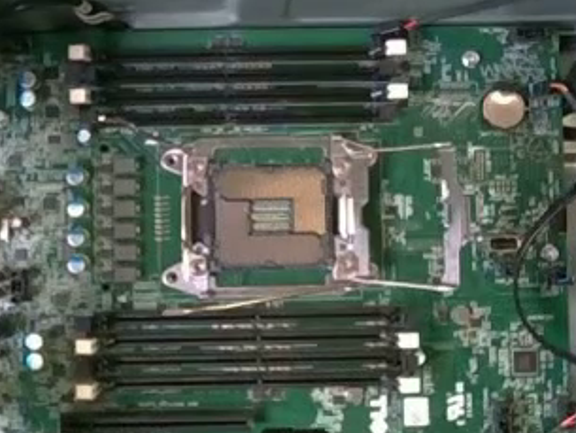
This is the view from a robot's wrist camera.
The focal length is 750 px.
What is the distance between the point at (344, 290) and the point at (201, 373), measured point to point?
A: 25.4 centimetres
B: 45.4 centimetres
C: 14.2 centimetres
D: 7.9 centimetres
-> D
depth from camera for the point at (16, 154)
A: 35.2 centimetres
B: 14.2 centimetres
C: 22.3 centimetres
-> A
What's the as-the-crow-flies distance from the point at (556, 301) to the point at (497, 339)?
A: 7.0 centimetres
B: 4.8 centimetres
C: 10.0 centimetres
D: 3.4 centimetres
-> D
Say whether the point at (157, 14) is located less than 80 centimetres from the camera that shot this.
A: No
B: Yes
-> B
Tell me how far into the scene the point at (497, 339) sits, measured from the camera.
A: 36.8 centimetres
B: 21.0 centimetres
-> A
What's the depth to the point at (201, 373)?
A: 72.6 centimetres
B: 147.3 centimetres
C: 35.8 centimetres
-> C
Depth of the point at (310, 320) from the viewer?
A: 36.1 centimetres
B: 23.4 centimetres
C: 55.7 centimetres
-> A
